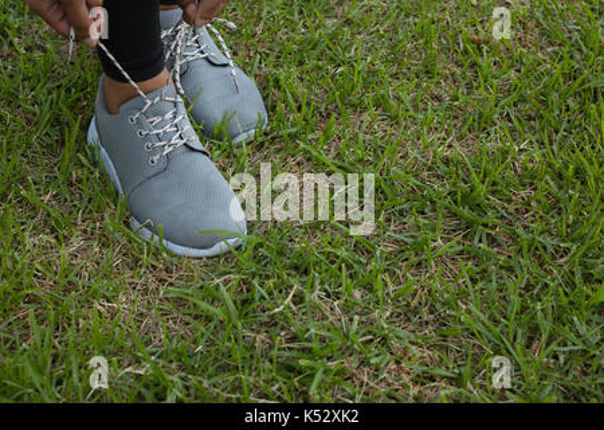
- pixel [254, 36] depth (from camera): 123.3 centimetres
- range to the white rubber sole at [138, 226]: 99.8 centimetres
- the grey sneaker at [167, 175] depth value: 100.7 centimetres
